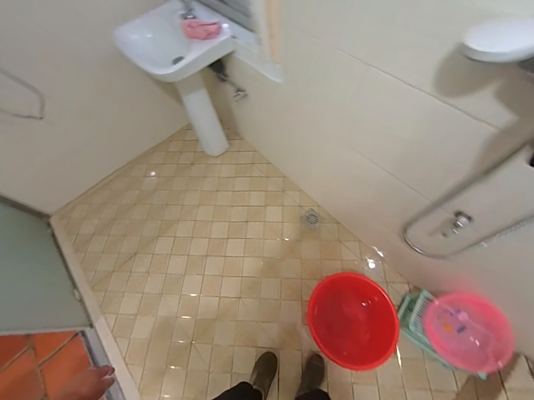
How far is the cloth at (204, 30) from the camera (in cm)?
96.4
